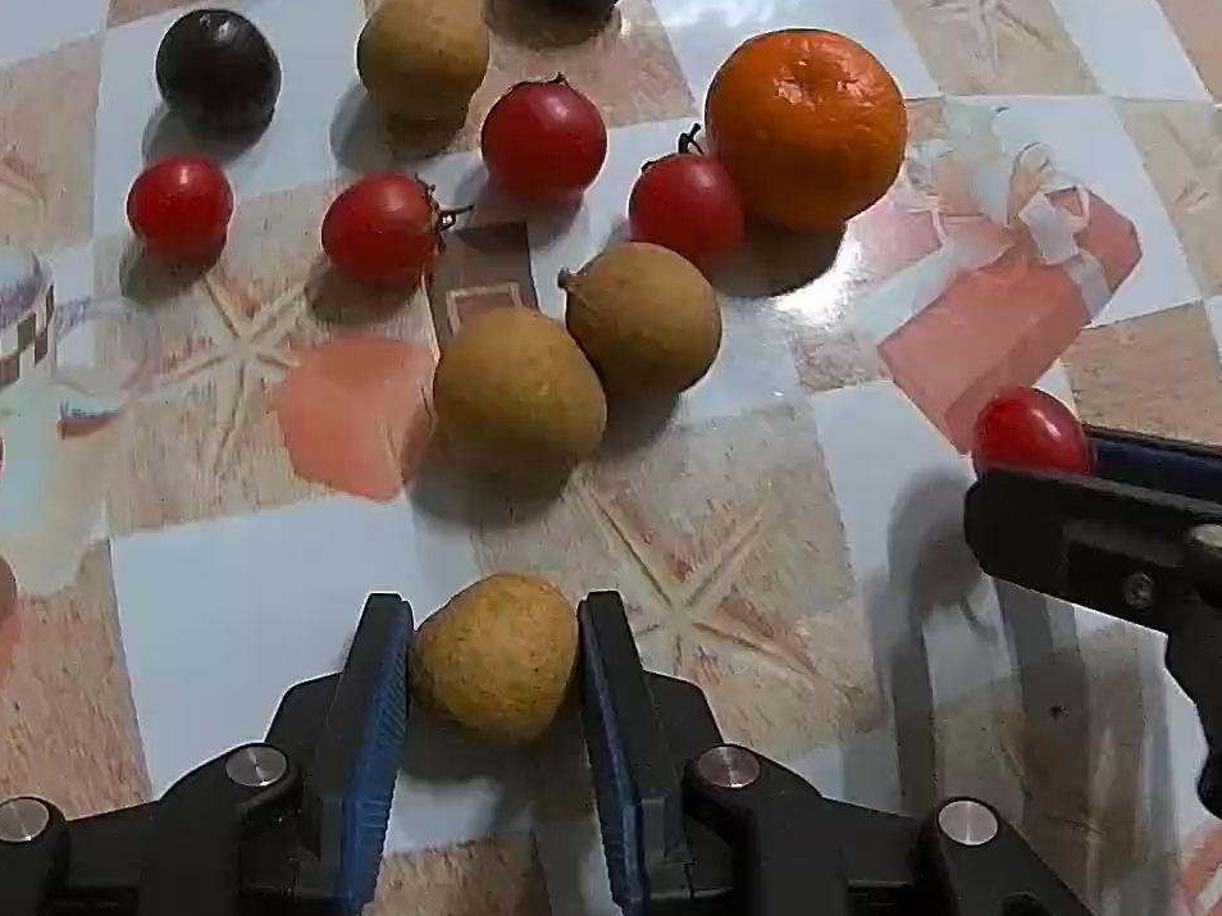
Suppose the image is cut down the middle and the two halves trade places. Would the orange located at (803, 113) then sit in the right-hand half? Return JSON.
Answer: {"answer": "no"}
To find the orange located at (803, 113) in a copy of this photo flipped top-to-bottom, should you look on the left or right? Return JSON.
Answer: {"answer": "right"}
